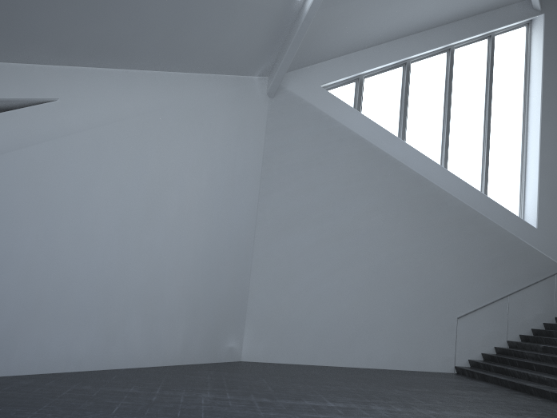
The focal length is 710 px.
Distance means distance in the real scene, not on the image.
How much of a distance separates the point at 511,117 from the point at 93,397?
14196 millimetres

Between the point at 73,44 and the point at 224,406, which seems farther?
the point at 73,44

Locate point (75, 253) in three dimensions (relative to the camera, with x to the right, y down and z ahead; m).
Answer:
(-2.82, 0.62, 10.11)

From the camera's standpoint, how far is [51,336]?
9760 mm

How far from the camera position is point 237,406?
26.8 feet

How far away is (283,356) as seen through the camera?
587 inches

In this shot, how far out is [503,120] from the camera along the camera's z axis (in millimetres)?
18477

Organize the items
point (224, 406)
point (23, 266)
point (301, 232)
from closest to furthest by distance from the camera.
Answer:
point (224, 406) < point (23, 266) < point (301, 232)

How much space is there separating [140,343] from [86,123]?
3.63m

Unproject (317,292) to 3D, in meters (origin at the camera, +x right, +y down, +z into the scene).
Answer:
(0.85, 1.80, 15.32)

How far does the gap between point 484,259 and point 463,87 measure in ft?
14.8

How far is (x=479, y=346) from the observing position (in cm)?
1680

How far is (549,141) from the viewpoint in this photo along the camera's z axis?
18.2 metres

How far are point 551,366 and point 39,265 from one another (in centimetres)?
945

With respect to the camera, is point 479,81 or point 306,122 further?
point 479,81

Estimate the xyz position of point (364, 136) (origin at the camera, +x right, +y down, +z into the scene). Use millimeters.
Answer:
(1981, -1669, 16121)

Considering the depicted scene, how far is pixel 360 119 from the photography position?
16119mm

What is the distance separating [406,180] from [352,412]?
28.8ft

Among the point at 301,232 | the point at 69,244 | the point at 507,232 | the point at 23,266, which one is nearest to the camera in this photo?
the point at 23,266

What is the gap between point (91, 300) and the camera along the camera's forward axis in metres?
10.4

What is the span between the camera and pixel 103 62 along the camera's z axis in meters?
10.7

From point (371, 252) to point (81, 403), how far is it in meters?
9.45

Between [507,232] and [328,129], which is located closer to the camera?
[328,129]
